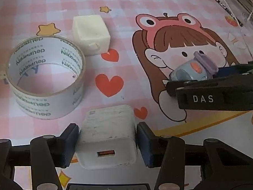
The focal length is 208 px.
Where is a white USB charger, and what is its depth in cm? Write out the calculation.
Position in the image: (106, 130)
Endpoints: (78, 140), (134, 134)
Apparent span = √((134 − 78)² + (140 − 134)²) = 56 px
Real span ≈ 3.5 cm
Depth = focal length × real span / apparent span = 208 × 3.5 / 56 = 13.0 cm
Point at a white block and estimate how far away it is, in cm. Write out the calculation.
Position in the image: (92, 35)
Endpoints: (72, 36), (109, 33)
Apparent span = √((109 − 72)² + (36 − 33)²) = 37 px
Real span ≈ 4.8 cm
Depth = focal length × real span / apparent span = 208 × 4.8 / 37 = 27.0 cm
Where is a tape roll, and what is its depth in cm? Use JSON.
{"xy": [42, 105], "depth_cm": 18.4}
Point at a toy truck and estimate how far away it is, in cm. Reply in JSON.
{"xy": [192, 69], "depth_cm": 22.8}
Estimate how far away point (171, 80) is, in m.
0.248
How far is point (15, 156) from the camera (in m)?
0.086
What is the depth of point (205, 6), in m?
0.429
